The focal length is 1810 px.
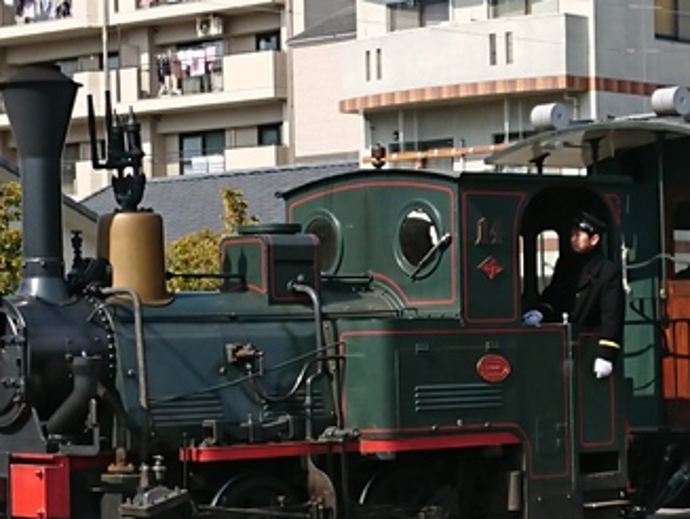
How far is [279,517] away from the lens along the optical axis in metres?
12.2

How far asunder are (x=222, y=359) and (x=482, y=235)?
2122mm

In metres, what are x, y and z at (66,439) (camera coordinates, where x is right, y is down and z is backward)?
(-1.79, 1.16, -11.71)

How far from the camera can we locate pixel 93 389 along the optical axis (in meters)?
11.6

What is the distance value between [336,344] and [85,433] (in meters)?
1.97

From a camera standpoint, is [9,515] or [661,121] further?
[661,121]

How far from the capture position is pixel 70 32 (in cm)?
5140

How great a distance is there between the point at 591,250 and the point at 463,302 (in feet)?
4.62

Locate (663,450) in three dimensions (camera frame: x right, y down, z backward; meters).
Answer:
(2.63, 1.57, -14.81)

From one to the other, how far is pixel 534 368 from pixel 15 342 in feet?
12.5

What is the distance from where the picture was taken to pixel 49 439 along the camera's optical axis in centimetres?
1171

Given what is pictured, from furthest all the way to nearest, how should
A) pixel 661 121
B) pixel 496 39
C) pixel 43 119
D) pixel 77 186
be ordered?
pixel 77 186 → pixel 496 39 → pixel 661 121 → pixel 43 119

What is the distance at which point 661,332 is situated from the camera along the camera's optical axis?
51.3 feet

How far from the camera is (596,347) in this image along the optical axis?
13645mm

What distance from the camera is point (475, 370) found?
12937 mm

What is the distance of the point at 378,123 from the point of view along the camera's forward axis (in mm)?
39098

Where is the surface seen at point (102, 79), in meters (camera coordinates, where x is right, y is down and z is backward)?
(-6.69, -4.96, -50.90)

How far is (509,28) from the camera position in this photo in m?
35.7

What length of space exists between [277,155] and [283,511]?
36086mm

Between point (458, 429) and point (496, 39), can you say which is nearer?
point (458, 429)

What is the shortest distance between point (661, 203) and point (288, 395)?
4.65 metres

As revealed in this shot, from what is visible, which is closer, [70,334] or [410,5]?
[70,334]

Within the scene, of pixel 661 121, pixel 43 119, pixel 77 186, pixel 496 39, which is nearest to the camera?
pixel 43 119
